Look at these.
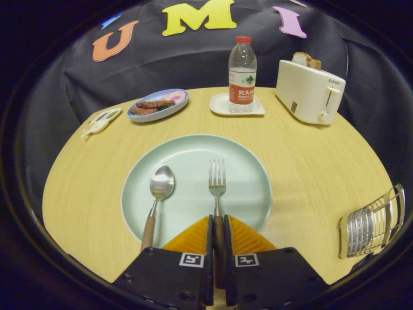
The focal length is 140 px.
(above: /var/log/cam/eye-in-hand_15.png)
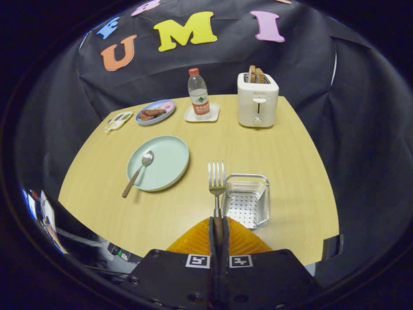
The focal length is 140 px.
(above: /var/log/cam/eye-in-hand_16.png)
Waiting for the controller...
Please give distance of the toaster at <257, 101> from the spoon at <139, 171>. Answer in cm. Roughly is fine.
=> ~41 cm
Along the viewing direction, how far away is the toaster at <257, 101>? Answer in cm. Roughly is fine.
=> ~34 cm
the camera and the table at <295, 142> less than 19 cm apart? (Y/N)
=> N
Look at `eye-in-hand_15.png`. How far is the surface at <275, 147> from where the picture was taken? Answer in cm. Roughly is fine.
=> ~24 cm
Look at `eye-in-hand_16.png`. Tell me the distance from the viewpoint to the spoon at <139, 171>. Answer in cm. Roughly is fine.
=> ~38 cm
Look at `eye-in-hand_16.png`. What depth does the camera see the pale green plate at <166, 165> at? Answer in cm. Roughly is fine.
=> ~39 cm
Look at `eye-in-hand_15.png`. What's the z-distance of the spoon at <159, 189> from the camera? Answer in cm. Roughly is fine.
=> ~19 cm
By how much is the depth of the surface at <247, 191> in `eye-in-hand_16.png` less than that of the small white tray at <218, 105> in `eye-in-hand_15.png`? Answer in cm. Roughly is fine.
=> 8 cm
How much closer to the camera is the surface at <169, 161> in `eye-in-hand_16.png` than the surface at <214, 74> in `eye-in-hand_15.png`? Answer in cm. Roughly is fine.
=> 14 cm
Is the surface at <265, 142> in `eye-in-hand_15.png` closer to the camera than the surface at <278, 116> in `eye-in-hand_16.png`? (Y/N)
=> Y
